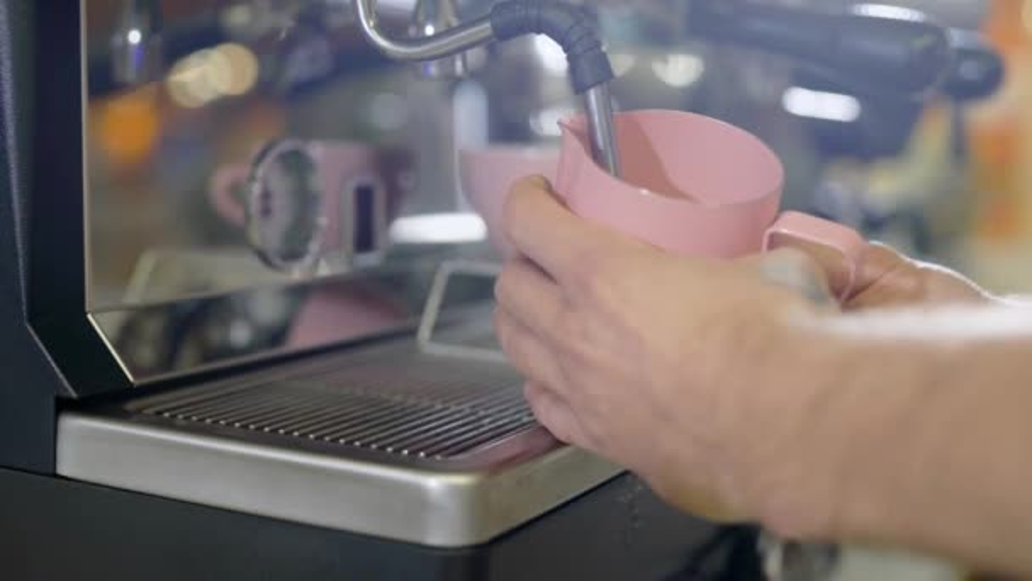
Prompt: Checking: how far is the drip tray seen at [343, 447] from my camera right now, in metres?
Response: 0.740

